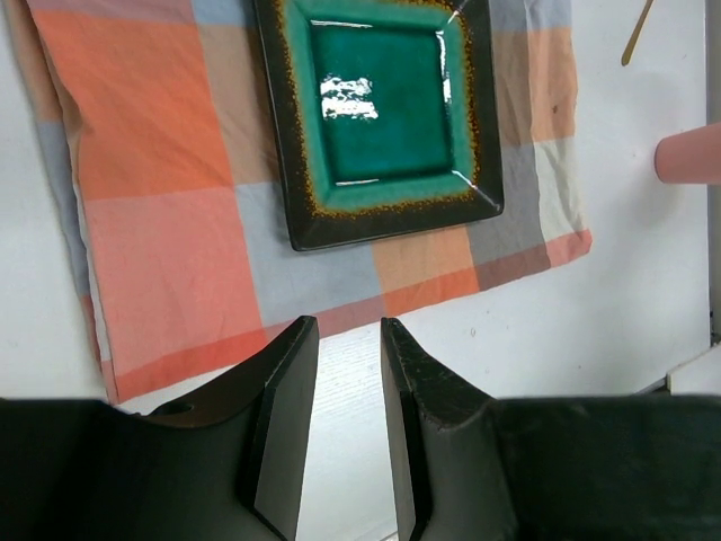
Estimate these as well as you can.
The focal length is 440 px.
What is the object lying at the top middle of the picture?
It is a square plate with a shiny green center and a dark rim.
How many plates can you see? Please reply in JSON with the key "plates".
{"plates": 1}
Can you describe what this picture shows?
A gripper's two dark jaws point toward a square green plate resting on a checked, multicolored cloth on a white surface, with part of a pink object at the right edge.
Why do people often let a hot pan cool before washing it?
Letting it cool helps avoid burns and keeps the pan from warping when it meets cold water.
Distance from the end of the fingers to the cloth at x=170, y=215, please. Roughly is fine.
The gap is 18 cm.
